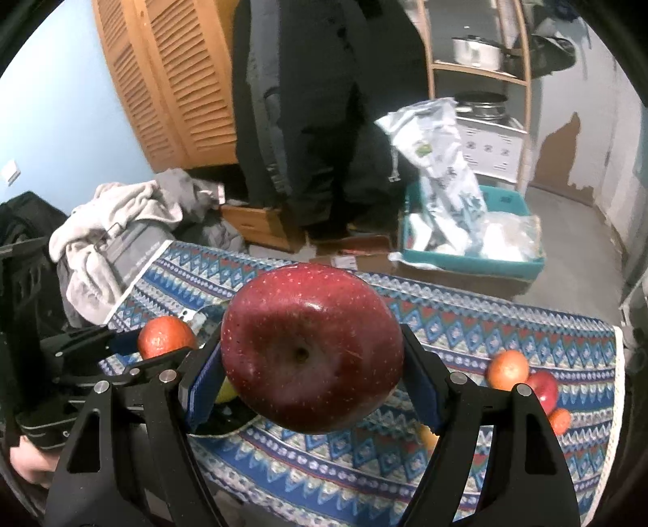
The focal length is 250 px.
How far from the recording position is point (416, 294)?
376 millimetres

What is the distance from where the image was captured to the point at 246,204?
999 millimetres

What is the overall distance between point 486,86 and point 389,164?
1.911 feet

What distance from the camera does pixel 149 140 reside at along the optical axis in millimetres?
885

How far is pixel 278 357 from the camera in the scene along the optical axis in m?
0.076

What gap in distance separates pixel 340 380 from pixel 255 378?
2.8cm

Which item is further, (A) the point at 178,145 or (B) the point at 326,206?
(A) the point at 178,145

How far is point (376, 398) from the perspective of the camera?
7.4 cm

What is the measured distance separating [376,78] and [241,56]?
0.345m

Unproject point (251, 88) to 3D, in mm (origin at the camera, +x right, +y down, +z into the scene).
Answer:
(-150, -422, 487)

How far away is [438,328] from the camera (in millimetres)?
343

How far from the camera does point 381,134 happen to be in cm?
48.8

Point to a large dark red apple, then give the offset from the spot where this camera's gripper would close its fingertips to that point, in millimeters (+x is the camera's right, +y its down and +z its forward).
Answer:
(312, 349), offset (-1, -10, -55)

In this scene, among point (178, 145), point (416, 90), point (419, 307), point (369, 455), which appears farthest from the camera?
point (178, 145)

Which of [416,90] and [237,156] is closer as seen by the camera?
[416,90]

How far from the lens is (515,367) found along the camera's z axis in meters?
0.229

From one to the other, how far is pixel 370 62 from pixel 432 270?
47.7 centimetres

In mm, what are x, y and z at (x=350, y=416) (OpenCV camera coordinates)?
(13, 53, 73)
